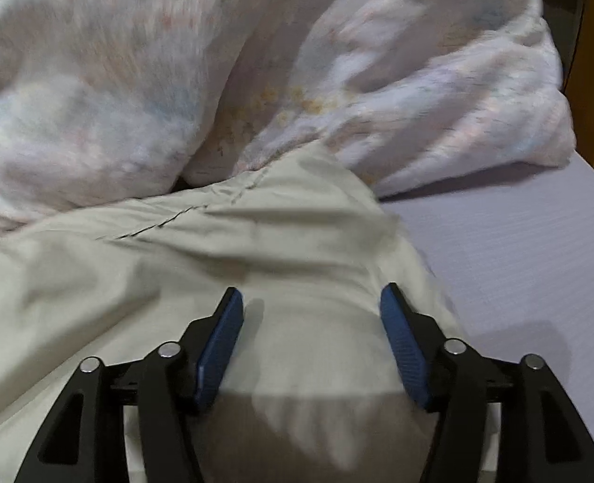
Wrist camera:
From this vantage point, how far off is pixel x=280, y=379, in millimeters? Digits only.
97

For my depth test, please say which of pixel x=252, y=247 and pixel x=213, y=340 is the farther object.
pixel x=252, y=247

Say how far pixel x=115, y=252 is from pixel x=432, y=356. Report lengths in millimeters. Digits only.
136

